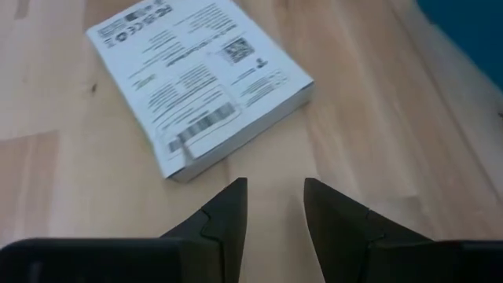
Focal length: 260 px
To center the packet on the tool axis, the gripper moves 1.6 inches left and 1.5 inches up.
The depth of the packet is 5.3 inches.
